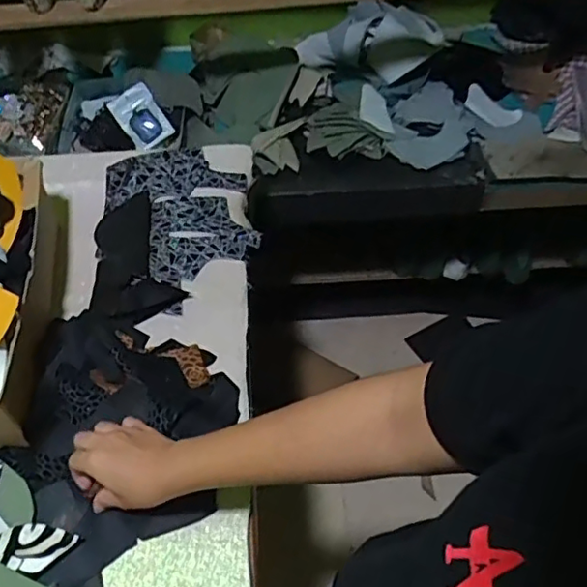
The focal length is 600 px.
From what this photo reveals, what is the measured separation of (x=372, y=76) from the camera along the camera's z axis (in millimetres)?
1134

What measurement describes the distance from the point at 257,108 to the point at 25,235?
585mm

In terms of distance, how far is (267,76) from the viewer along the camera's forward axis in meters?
1.06

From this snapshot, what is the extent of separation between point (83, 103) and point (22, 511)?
715 mm

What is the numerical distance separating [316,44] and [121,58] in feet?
1.19

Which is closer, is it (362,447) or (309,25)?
(362,447)

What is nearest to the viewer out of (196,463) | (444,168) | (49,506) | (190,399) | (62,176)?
(196,463)

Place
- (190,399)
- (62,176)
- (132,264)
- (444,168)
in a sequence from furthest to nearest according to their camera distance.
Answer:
(444,168), (62,176), (132,264), (190,399)

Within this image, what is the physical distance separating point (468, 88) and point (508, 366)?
0.76m

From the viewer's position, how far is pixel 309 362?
4.556ft

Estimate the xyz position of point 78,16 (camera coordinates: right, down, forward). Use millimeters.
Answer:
(-287, -364, 812)

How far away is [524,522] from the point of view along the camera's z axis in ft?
0.72

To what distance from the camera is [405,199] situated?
0.99 metres

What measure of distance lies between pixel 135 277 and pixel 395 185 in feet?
1.51

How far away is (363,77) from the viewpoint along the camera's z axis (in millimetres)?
1116

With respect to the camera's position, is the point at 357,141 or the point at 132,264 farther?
the point at 357,141

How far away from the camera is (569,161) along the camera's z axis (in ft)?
3.31

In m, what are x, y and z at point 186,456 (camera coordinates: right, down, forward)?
(-0.089, 0.135, 0.482)

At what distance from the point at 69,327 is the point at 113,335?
0.182 ft

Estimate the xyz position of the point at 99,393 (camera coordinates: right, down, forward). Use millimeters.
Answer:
(-203, 104, 604)

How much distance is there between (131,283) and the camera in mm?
699

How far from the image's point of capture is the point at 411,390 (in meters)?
0.39

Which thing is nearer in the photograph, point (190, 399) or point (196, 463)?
point (196, 463)
